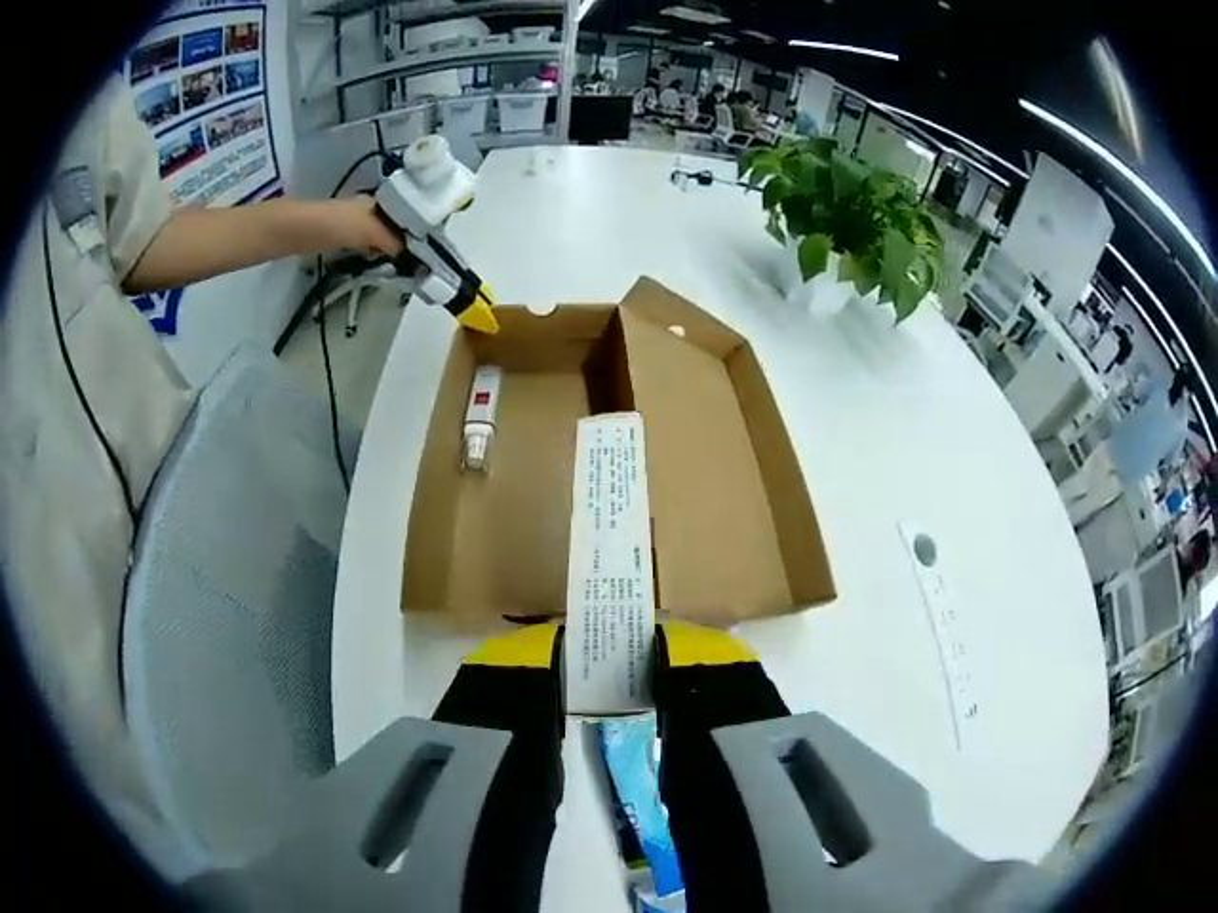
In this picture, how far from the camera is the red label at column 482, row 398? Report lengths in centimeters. 37.2
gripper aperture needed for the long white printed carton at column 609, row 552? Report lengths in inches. 1.1
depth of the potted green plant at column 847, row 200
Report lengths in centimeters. 40.0
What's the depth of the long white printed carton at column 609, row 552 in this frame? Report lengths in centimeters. 12.9
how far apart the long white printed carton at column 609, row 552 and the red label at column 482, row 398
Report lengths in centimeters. 28.5
